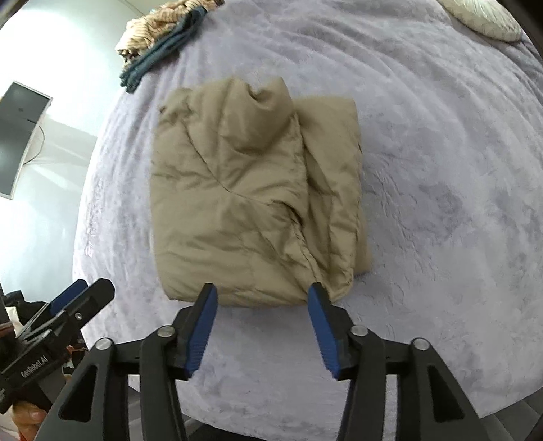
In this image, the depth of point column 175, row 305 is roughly 13.6 inches.
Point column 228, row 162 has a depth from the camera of 10.2 inches.
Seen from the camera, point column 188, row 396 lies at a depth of 11.3 inches.
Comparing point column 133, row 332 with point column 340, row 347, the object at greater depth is point column 133, row 332.
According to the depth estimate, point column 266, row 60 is 17.0 inches from the camera.
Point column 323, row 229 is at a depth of 9.6 inches.
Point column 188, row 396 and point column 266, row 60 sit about 28.3 inches from each other.
